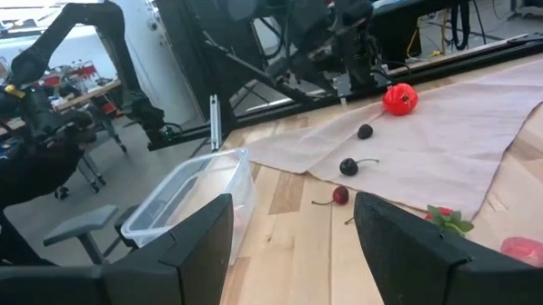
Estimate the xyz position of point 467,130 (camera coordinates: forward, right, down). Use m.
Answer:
(0.437, 0.289, -0.033)

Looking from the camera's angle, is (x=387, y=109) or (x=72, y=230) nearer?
(x=387, y=109)

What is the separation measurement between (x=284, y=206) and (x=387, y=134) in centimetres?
22.2

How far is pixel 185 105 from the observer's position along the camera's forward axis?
14.058 ft

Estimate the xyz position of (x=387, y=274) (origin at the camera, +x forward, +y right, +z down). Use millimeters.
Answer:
(84, 33, 35)

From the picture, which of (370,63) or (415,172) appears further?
(370,63)

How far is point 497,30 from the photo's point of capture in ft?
12.279

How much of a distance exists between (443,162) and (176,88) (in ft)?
13.878

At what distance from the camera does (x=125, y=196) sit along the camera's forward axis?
8.627 feet

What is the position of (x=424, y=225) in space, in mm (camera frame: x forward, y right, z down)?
(78, 40, 19)

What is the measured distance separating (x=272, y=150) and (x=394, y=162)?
248 mm

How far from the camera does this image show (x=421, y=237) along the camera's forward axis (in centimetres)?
7.1

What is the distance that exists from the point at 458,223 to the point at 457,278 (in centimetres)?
25.6

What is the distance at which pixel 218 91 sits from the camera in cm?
78.2

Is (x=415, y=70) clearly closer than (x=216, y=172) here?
No

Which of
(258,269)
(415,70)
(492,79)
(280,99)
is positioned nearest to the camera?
(258,269)

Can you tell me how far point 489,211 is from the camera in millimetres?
297

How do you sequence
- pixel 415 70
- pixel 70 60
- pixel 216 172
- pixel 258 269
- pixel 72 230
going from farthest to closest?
pixel 70 60, pixel 415 70, pixel 72 230, pixel 216 172, pixel 258 269

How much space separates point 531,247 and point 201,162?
0.383 metres

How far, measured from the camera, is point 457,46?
4.637ft

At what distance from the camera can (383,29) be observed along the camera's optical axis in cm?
111.5

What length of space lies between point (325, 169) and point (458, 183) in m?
0.181

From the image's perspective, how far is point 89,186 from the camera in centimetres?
318.6
